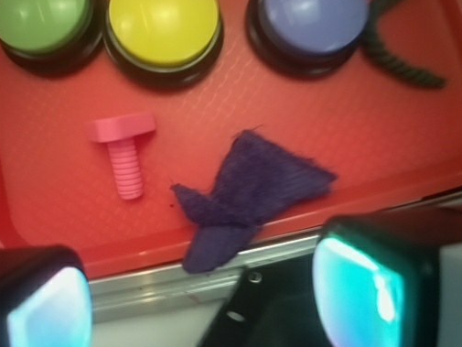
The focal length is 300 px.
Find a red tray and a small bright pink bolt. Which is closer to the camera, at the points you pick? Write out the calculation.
Red tray: pixel (400, 143), depth ≈ 22.5 cm
Small bright pink bolt: pixel (115, 131), depth ≈ 19.5 cm
Comparison: 19.5 < 22.5
Closer to the camera: small bright pink bolt
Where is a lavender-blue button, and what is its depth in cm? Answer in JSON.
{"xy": [315, 0], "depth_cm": 19.9}
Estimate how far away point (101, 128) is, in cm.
19.4
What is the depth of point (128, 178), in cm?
20.8
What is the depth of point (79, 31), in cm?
20.4
